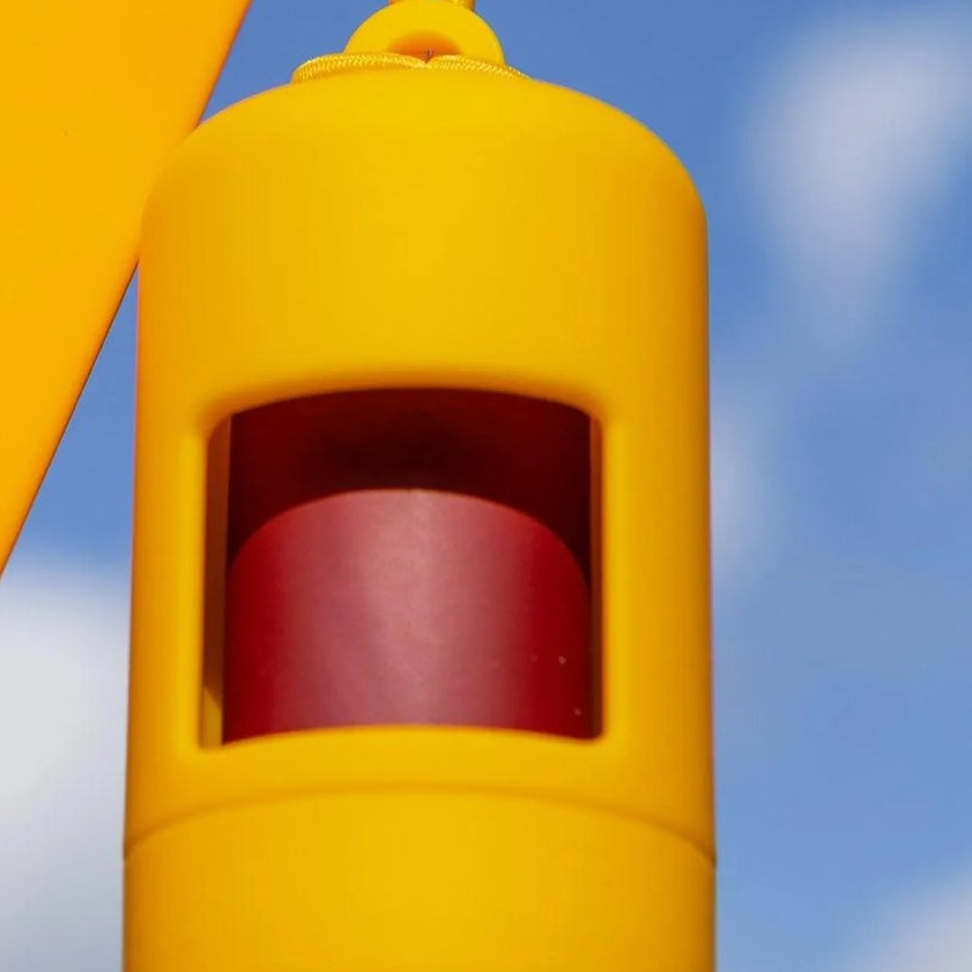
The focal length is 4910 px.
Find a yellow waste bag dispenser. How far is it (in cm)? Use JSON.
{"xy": [417, 622], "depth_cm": 33.4}
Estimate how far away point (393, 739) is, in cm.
32.7
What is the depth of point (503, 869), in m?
0.324
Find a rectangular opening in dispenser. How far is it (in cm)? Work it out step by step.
Pixel: (407, 566)
Edge pixels: (212, 577), (592, 551)
Span in the image = √((592 − 212)² + (577 − 551)²) = 381 px
Actual span ≈ 2.6 cm
Distance from the camera = focal length × actual span ÷ span in the image = 4910 × 2.6 ÷ 381 = 33.5 cm
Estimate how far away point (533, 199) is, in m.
0.339
